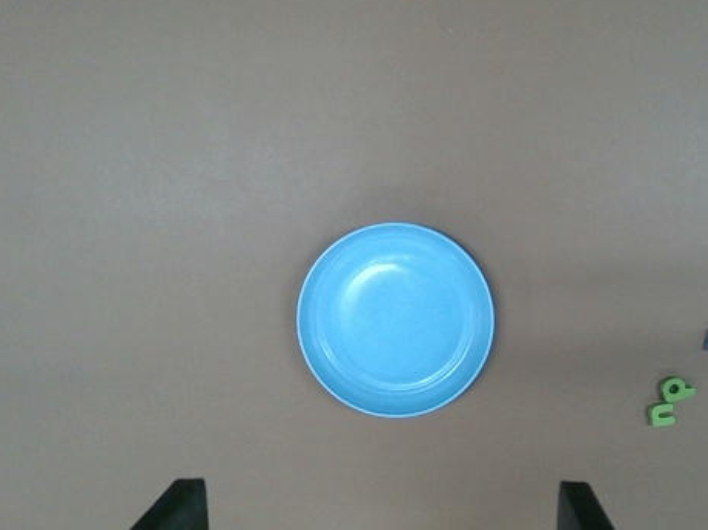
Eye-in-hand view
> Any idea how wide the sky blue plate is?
I'd estimate 201 mm.
